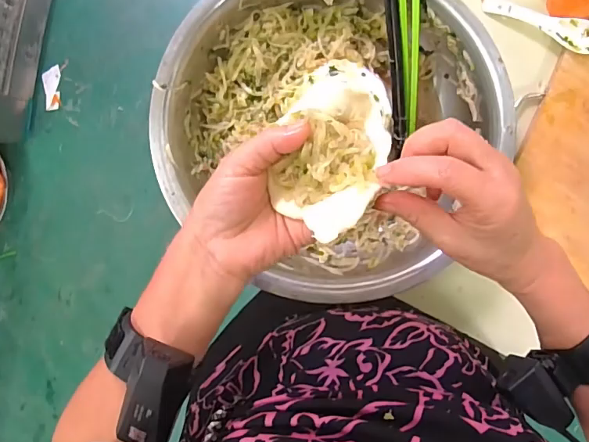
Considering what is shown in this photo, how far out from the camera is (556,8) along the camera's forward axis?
447 millimetres

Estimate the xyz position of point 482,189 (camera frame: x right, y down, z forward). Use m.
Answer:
(0.097, -0.018, 0.236)

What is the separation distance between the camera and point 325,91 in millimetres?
298

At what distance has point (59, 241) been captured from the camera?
4.340ft

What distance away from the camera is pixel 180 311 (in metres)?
0.295

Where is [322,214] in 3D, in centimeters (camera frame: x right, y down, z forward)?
(1.6, -0.4, 27.1)

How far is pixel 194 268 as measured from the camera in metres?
0.294

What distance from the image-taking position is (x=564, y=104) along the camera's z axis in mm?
455

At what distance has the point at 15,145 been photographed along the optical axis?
1.296 meters

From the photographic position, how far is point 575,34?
44.1cm

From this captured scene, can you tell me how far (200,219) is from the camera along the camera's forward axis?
0.291 m
